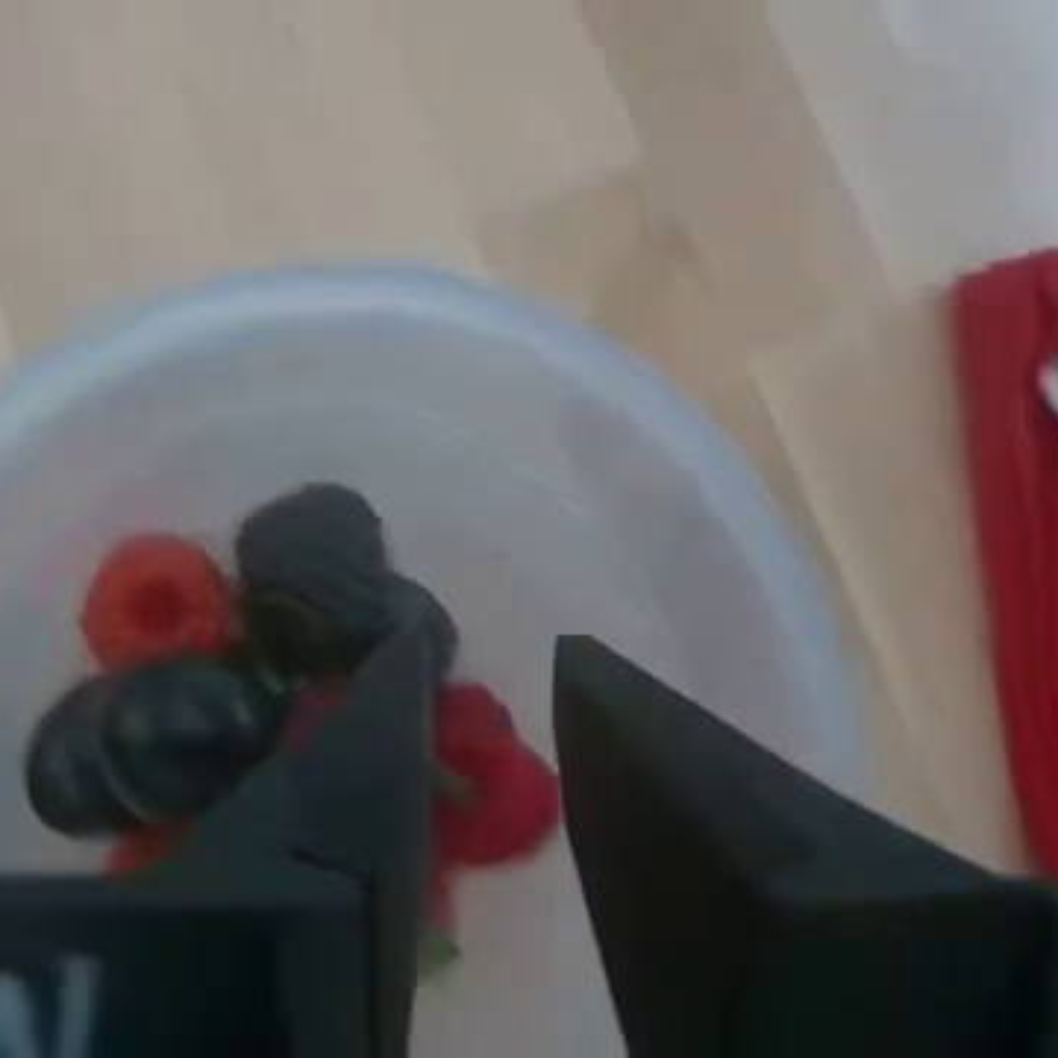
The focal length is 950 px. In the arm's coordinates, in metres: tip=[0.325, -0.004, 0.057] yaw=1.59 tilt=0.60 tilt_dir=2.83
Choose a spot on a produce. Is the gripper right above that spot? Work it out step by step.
Produce: at (248, 653)
Where the gripper would land: (392, 702)
Offset right in the picture ≈ -0.028 m
Offset up in the picture ≈ 0.007 m
Picture right, in the arm's axes = (cos(yaw), sin(yaw)) = (cos(1.59), sin(1.59)) = (-0.019, 1.000)
Picture up, in the arm's axes = (-sin(yaw), cos(yaw)) = (-1.000, -0.019)
Move = offset right * picture right + offset up * picture up = -0.028 * (-0.019, 1.000) + 0.007 * (-1.000, -0.019) = (-0.006, -0.028) m
Target = tip + move = (0.325, -0.004) + (-0.006, -0.028) = (0.319, -0.032) m
Distance to move = sqrt((-0.006)^2 + (-0.028)^2) = 0.029 m
Lined up (within 0.02 m)? 0.029 >= 0.02, so no
